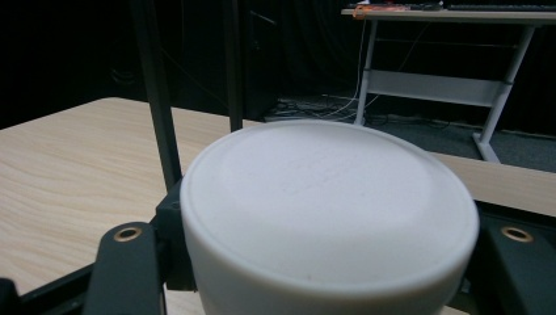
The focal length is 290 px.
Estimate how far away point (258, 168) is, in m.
0.081
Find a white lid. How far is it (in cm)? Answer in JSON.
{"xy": [328, 202], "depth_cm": 7.1}
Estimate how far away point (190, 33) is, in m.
1.576
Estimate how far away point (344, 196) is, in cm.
7.2
